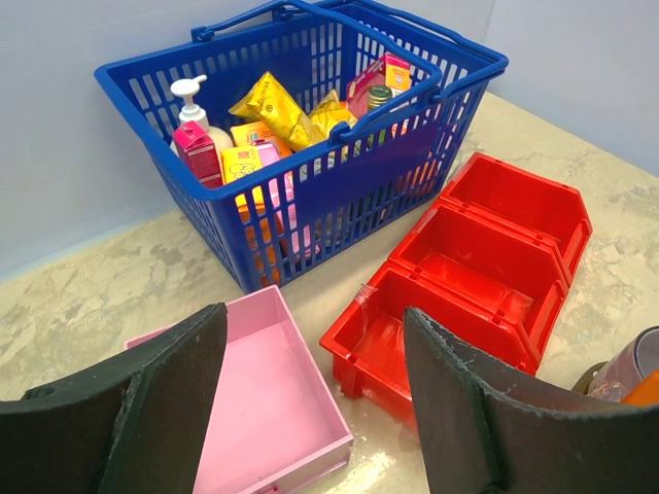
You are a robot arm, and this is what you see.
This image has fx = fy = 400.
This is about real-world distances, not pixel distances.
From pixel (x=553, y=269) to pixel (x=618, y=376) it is 141 mm.
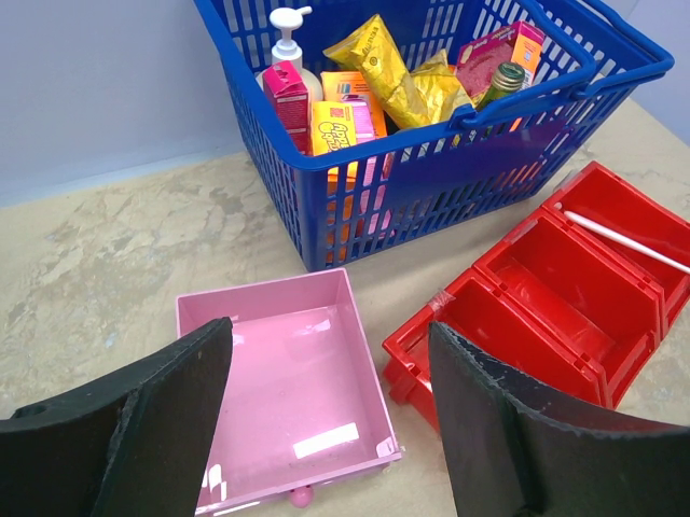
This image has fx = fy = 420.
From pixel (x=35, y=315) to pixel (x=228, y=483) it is 253 mm.
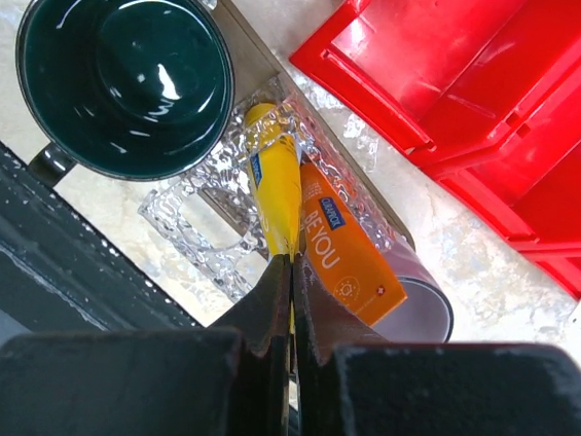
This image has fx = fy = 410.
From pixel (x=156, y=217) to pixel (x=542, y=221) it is 286 mm.
